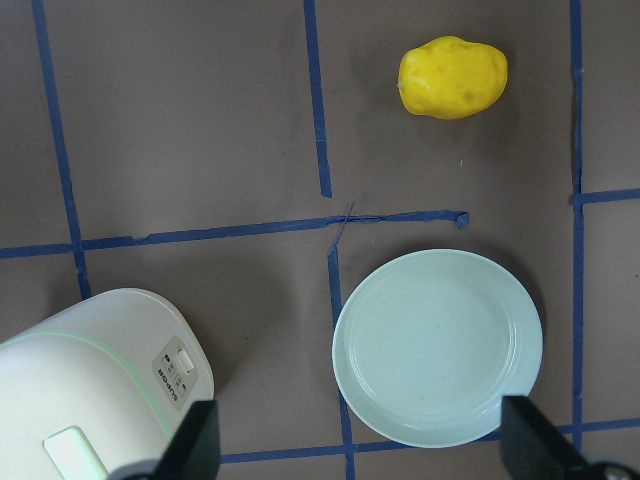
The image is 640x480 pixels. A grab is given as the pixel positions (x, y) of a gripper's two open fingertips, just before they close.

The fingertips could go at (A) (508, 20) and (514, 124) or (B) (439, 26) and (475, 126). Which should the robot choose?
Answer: B

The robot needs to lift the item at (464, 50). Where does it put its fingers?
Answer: [[445, 131], [453, 27]]

